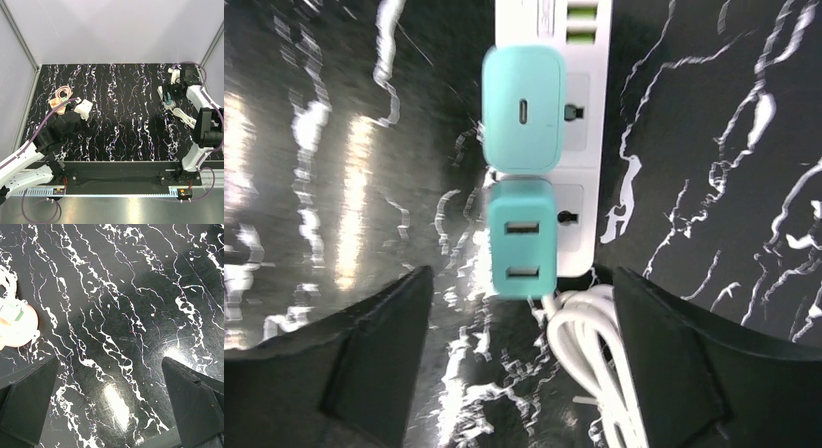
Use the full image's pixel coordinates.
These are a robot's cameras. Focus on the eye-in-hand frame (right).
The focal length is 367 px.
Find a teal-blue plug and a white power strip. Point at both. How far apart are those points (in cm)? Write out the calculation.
Teal-blue plug: at (521, 240), depth ≈ 13.6 cm
White power strip: at (580, 140), depth ≈ 16.6 cm
Offset in the image plane ≈ 5.2 cm
Depth offset = 16.6 - 13.6 = 3.0 cm
Total distance = √(offset in the image plane² + depth offset²) = √(5.2² + 3.0²) = 6.0 cm
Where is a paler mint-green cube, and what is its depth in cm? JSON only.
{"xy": [521, 108], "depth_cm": 12.3}
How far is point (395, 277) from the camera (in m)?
0.22
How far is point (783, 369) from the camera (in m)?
0.05
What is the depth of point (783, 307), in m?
0.23
